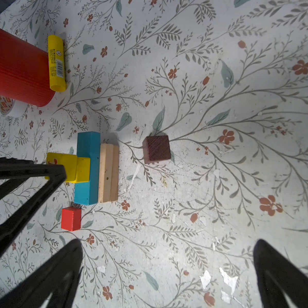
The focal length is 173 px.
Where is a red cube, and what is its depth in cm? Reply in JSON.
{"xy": [71, 218], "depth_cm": 27.6}
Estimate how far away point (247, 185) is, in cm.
17.8
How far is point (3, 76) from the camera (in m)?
0.28
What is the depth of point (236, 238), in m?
0.18
